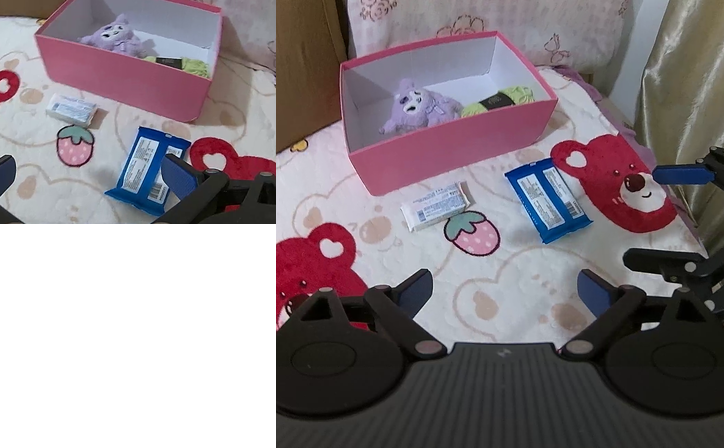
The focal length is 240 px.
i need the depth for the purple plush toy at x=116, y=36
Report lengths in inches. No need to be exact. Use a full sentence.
The estimated depth of the purple plush toy at x=116, y=36 from the camera is 16 inches.
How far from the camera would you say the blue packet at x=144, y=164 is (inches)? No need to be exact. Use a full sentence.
The camera sees the blue packet at x=144, y=164 at a depth of 13 inches.
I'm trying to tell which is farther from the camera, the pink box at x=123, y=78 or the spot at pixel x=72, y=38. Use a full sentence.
Checking the pink box at x=123, y=78 against the spot at pixel x=72, y=38, the farther from the camera turns out to be the spot at pixel x=72, y=38.
